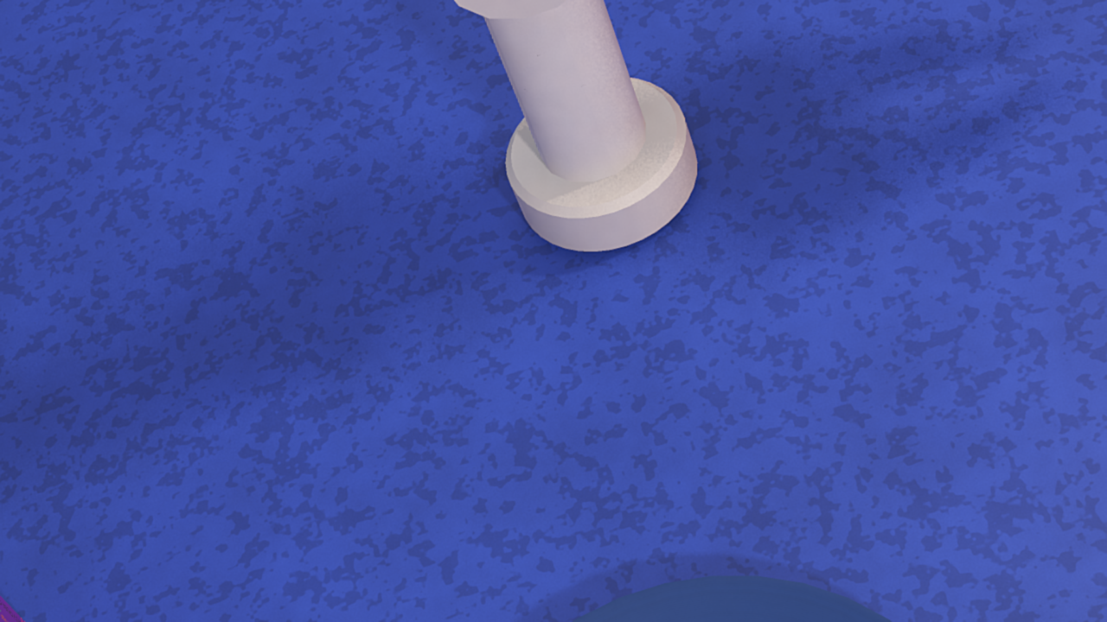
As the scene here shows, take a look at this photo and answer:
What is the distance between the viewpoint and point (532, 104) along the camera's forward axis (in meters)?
1.008

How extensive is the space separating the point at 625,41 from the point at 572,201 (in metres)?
0.146

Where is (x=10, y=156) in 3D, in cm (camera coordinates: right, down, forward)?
(-31.9, -9.1, 122.3)

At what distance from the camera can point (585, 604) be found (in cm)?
93.8

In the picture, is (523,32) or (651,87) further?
(651,87)

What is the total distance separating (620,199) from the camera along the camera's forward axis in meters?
1.032

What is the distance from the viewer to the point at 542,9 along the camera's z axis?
934 mm

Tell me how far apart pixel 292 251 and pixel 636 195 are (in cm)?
20.2

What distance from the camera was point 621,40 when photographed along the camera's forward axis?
1.148 metres

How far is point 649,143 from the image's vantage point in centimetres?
104.8

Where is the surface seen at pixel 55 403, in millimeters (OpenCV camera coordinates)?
(-262, 49, 1096)

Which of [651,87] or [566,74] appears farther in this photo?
[651,87]

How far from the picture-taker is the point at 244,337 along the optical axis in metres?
1.089

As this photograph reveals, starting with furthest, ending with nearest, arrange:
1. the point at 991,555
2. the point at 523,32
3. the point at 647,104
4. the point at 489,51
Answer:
the point at 489,51, the point at 647,104, the point at 523,32, the point at 991,555

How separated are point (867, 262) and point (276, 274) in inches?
12.44

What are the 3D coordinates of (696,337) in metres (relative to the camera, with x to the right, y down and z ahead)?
(0.070, 0.013, 1.012)

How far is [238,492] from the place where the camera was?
1.028 meters

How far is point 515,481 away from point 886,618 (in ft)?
0.667

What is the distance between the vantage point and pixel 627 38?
114.8cm

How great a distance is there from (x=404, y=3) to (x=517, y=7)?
295 mm

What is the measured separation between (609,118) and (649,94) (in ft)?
0.197

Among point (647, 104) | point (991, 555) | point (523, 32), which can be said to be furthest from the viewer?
point (647, 104)
